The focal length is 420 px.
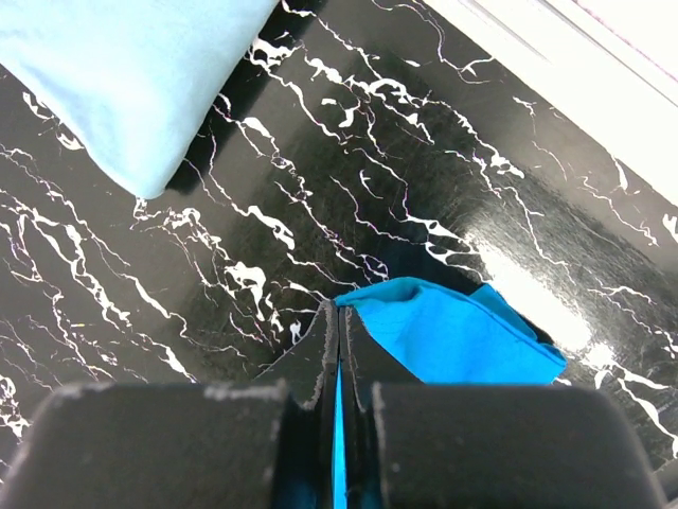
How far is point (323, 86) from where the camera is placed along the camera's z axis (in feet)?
1.064

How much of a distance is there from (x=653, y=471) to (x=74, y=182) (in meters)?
0.562

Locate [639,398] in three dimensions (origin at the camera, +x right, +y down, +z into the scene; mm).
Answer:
(225, 106, 311)

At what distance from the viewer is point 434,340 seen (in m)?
0.305

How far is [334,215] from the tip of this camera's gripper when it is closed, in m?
0.201

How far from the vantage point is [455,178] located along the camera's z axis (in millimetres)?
313

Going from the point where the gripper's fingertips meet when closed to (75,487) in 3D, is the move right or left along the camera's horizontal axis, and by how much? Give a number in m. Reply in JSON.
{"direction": "left", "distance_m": 0.017}

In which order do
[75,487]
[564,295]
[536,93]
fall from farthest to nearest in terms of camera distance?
[564,295] → [536,93] → [75,487]

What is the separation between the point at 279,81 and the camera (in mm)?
332

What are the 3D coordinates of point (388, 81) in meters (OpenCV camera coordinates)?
(0.034, -0.134, 0.312)

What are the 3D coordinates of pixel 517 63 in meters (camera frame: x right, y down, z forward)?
(0.122, -0.137, 0.289)

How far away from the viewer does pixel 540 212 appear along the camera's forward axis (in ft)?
0.994

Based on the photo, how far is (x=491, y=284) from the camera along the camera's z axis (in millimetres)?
322

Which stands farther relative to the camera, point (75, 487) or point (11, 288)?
point (11, 288)

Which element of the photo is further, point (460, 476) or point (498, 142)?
point (498, 142)

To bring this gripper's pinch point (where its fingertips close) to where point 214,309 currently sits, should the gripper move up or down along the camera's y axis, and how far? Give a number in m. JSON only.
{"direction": "down", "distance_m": 0.027}

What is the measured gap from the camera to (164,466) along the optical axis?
0.030m

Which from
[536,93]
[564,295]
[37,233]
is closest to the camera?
[536,93]

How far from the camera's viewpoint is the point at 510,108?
0.968 feet

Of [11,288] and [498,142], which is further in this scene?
[11,288]

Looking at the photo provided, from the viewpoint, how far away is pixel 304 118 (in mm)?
333

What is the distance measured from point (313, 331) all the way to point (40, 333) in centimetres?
46.5

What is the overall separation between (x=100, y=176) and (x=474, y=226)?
1.126ft

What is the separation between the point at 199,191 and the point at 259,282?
0.317 ft

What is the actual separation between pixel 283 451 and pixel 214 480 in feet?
0.038

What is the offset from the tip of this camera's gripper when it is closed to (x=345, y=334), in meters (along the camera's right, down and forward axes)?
(0.002, 0.001, -0.036)

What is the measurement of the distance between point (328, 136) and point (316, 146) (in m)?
0.013
